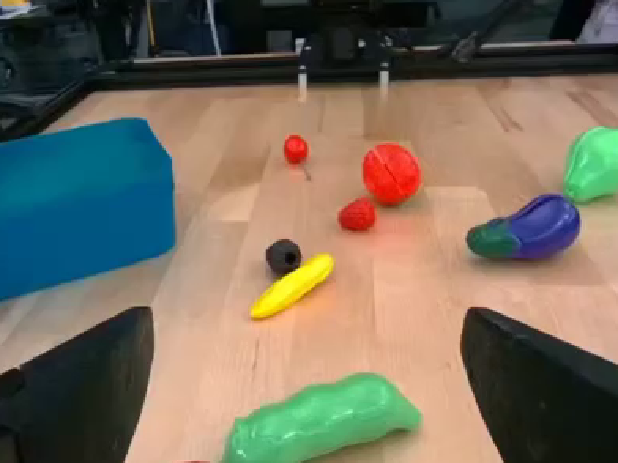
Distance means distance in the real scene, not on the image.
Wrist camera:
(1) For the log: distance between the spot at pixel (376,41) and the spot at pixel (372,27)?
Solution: 0.048m
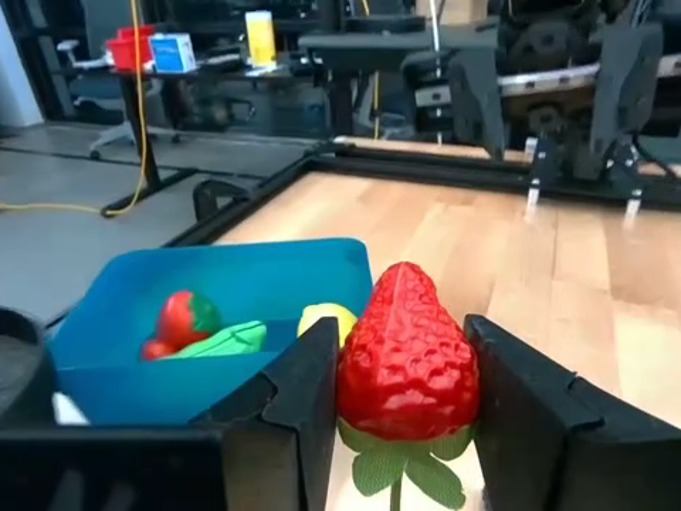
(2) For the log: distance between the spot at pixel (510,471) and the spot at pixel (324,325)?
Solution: 0.046m
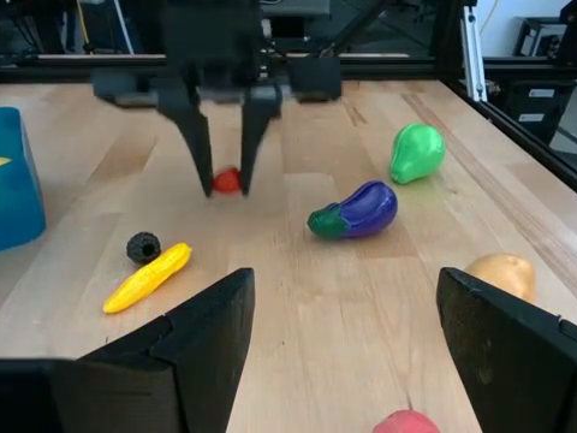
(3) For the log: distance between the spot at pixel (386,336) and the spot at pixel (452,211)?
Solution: 0.154m
